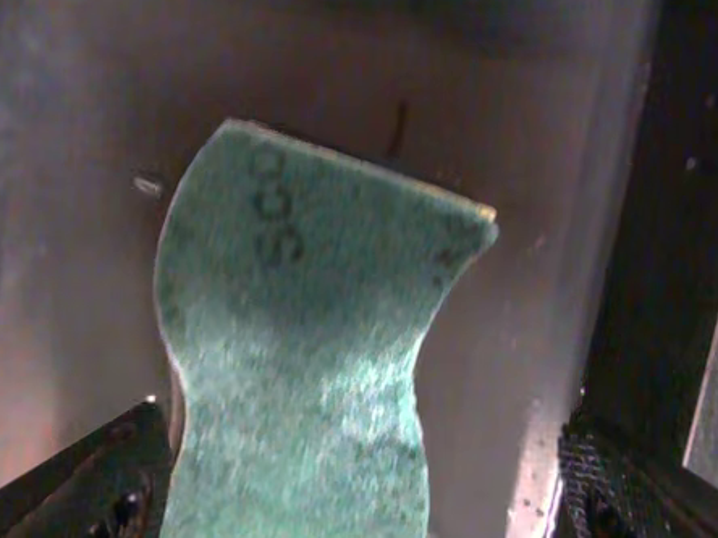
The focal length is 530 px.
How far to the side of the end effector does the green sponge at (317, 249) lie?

left: 0.9 centimeters

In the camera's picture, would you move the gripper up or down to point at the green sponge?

up

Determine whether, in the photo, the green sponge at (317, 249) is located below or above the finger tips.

above

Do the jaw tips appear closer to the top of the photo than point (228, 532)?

yes

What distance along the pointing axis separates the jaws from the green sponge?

3.0 centimeters

